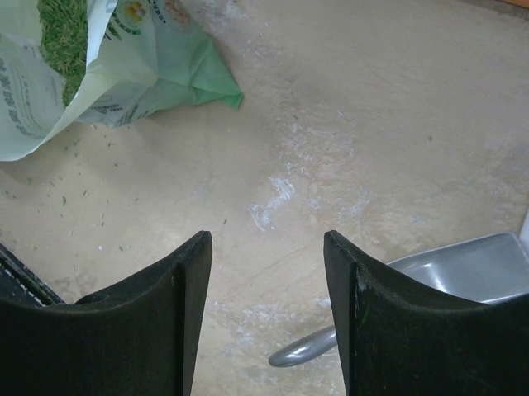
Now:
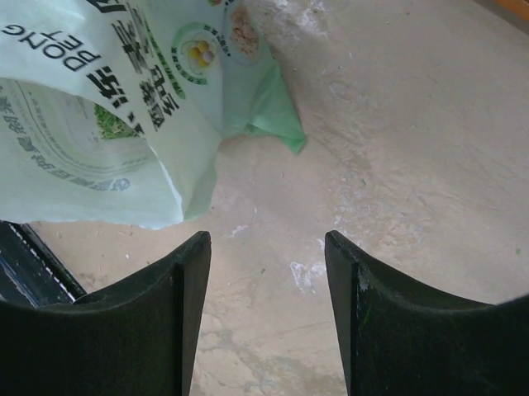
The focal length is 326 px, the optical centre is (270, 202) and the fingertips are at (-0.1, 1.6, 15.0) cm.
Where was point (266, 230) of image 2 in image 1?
[222, 183]
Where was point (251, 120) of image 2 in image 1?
[193, 81]
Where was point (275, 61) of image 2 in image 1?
[208, 37]
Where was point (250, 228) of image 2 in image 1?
[208, 185]
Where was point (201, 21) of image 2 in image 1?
out of view
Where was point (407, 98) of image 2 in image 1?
[315, 43]
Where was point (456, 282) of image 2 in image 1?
[390, 180]
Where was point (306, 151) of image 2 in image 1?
[244, 105]
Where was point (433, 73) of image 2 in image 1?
[329, 20]
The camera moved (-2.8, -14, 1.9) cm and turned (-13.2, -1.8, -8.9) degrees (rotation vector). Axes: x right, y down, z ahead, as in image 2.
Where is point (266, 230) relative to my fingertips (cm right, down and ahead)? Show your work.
Same point in image 1: (222, 183)
Lens distortion: small
Corrected for the turn = (222, 183) rotated by (13.2, 1.8, 8.9) degrees = (240, 99)
Parallax in y = 99 - 230 = -131 px
Pixels from centre = 99 - 202 = -103 px
Depth = (focal length * move down - pixels from centre * move ahead) / parallax = (326 * (-14) - (-103) * 1.9) / (-131) = (-4564 - (-195.7)) / (-131) = -4368.3 / (-131) = 33.3 cm
Right of the camera = (x - centre x) * depth / focal length = (266 - 270) * 33.3 / 326 = -0.4 cm
Down from the camera = (y - centre y) * depth / focal length = (230 - 202) * 33.3 / 326 = 2.9 cm
Offset = (right, down, depth) - fingertips = (-0.4, 2.9, 33.3) - (-0.1, 1.6, 15.0) = (-0.3, 1.3, 18.3) cm
If I closed now, would that point be between the fingertips? no
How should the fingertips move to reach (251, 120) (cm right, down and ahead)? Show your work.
Same point in image 1: (193, 81)
Lens distortion: small
Corrected for the turn = (193, 81) rotated by (13.2, 1.8, 8.9) degrees = (223, -24)
Parallax in y = -24 - 120 = -144 px
Pixels from centre = -24 - 202 = -226 px
Depth = (focal length * move down - pixels from centre * move ahead) / parallax = (326 * (-14) - (-226) * 1.9) / (-144) = (-4564 - (-429.4)) / (-144) = -4134.6 / (-144) = 28.7 cm
Right of the camera = (x - centre x) * depth / focal length = (251 - 270) * 28.7 / 326 = -1.7 cm
Down from the camera = (y - centre y) * depth / focal length = (120 - 202) * 28.7 / 326 = -7.2 cm
Offset = (right, down, depth) - fingertips = (-1.7, -7.2, 28.7) - (-0.1, 1.6, 15.0) = (-1.6, -8.8, 13.7) cm
If I closed now, would that point be between the fingertips? no
